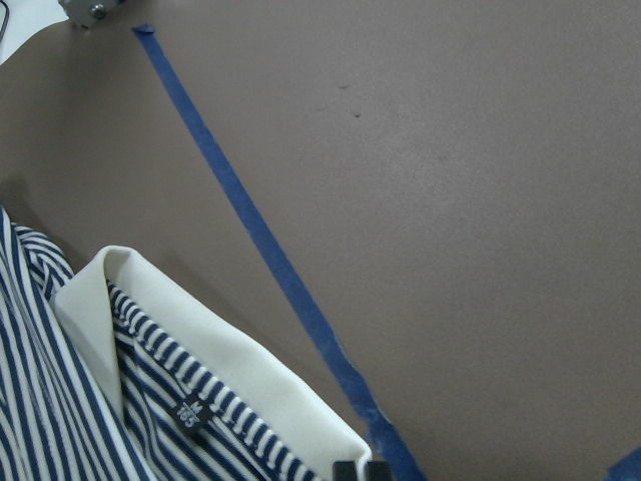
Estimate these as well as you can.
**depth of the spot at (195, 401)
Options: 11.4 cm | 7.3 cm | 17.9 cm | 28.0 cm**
17.9 cm

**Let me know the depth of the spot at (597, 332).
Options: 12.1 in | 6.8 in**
6.8 in

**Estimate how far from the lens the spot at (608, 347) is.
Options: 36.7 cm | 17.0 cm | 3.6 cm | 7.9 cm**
17.0 cm

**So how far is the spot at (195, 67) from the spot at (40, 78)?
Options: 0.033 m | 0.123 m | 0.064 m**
0.123 m

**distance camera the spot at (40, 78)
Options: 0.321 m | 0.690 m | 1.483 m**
0.321 m

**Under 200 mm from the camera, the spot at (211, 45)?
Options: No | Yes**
No

